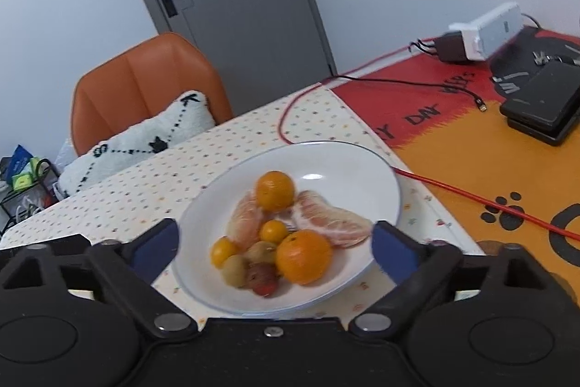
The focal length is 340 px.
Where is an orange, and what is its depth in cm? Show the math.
Position in the image: (306, 252)
Edges: (288, 279), (319, 233)
Size in pixels = sqrt((319 - 288)^2 + (279 - 233)^2) = 55 px
True size: about 4.2 cm
Depth = focal length * true size / size in pixels = 340 * 4.2 / 55 = 26.0 cm
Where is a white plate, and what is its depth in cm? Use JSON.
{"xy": [349, 175], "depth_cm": 32.3}
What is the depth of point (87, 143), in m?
0.88
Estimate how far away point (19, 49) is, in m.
1.55
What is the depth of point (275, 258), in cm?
25.6
